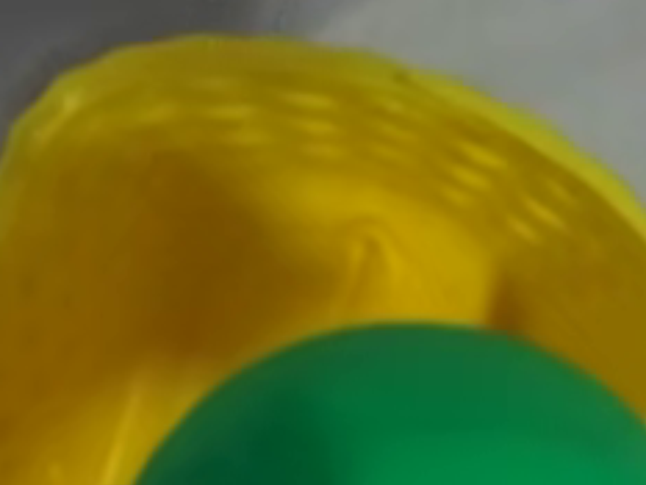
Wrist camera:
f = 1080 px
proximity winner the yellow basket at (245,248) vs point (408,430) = Point (408,430)
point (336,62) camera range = 0.285 metres
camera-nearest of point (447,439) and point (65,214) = Point (447,439)
